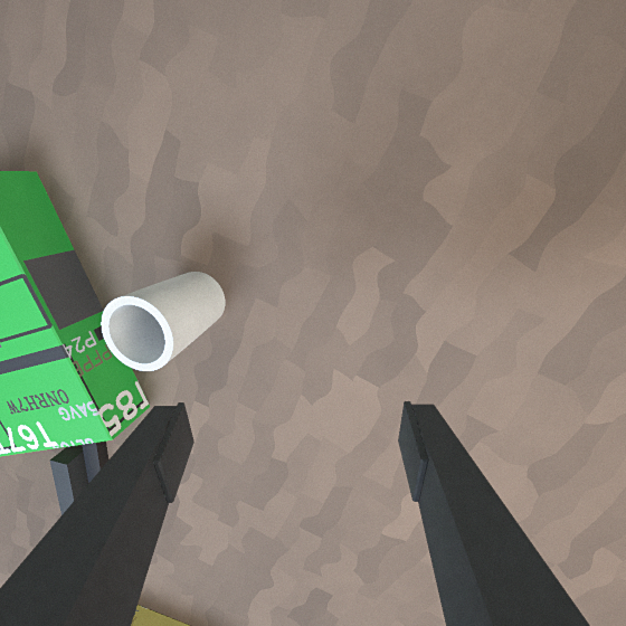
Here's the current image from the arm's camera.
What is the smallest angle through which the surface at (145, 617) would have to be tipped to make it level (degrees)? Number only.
90
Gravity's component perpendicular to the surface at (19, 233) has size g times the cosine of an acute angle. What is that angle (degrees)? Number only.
90
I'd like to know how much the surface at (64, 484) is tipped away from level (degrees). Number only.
1
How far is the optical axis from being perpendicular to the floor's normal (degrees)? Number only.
66
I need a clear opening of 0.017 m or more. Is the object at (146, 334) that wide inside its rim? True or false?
true
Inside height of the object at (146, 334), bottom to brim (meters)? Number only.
0.043
